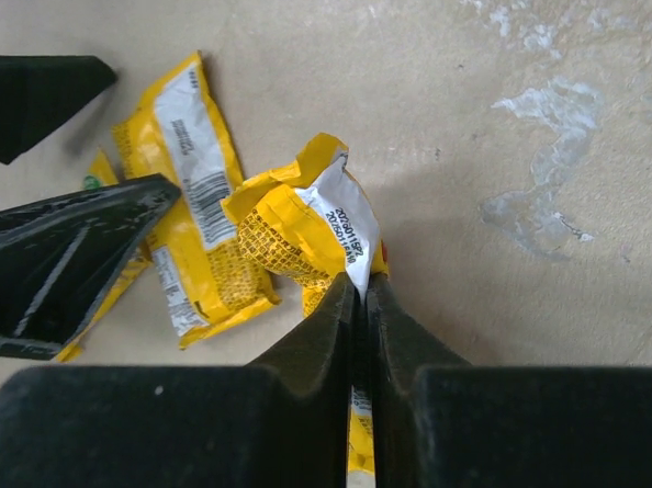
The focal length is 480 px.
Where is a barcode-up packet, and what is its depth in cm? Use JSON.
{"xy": [173, 139], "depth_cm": 21.1}
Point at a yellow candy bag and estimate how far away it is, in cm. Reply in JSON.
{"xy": [102, 170], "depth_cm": 23.8}
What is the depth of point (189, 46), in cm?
22.1
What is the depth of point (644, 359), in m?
0.154
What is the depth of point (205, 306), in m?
0.207
